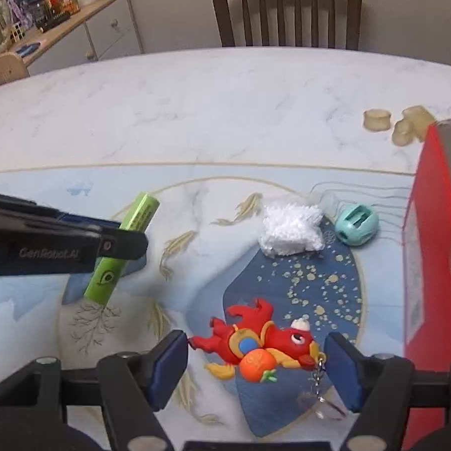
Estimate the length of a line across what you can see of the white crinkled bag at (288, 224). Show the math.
Physical size: about 4.6 cm
Edge pixels: (261, 227), (320, 222)
Size in the image = sqrt((320 - 261)^2 + (227 - 222)^2) = 59 px
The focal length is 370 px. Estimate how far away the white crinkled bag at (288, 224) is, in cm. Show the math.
Distance = focal length * physical size / size in the image = 370 * 4.6 / 59 = 28.8 cm
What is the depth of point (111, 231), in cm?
18.4
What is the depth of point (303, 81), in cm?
45.6
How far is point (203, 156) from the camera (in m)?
0.38
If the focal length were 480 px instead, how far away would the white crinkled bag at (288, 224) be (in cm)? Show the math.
Distance = focal length * physical size / size in the image = 480 * 4.6 / 59 = 37.4 cm
